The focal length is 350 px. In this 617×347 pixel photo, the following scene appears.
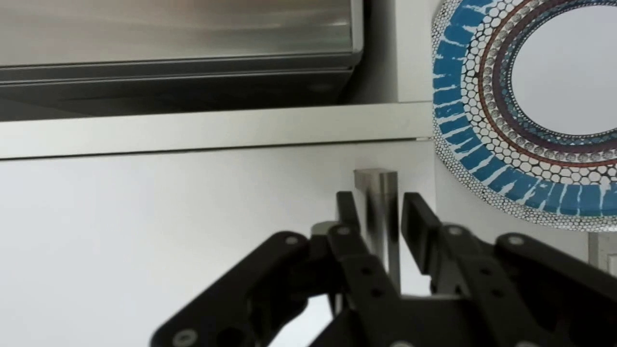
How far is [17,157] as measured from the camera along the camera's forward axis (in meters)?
0.19

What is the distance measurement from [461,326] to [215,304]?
6.1cm

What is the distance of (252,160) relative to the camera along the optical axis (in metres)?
0.19

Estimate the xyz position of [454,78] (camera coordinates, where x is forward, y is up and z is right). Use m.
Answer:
(0.549, 0.149, 0.222)

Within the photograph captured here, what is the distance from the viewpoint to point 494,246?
0.405ft

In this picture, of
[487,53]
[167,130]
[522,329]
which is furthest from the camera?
[487,53]

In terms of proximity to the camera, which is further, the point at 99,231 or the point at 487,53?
the point at 487,53

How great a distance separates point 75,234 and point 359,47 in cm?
18.5

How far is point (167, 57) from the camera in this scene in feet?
0.63

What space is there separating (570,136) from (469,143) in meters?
0.13

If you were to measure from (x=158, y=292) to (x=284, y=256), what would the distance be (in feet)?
0.40

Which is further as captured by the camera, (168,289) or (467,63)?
(467,63)

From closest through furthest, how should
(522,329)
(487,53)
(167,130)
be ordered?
(522,329) < (167,130) < (487,53)

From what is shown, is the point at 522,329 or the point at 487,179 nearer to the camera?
the point at 522,329

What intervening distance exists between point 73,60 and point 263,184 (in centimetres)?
12.1

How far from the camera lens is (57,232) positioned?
0.19 meters

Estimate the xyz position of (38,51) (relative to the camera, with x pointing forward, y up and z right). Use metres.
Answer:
(0.189, 0.066, -0.146)

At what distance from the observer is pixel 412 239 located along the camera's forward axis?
15.3 cm

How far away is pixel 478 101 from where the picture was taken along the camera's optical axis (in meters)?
0.54

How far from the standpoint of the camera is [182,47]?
0.19 metres

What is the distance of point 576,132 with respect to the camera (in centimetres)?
48.8

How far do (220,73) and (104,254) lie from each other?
12.2 cm

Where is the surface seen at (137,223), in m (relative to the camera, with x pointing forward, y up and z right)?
(0.193, -0.027, -0.095)
